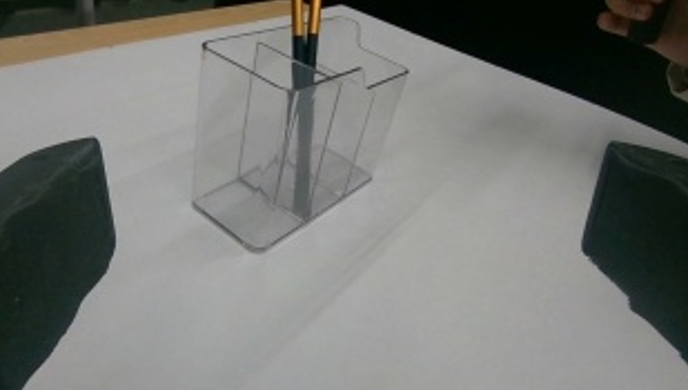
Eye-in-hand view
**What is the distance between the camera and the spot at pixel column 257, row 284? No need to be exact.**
10 inches

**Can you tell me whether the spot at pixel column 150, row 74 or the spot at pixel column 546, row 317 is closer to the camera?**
The spot at pixel column 546, row 317

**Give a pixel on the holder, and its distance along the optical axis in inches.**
column 295, row 139, 9 inches

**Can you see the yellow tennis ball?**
No

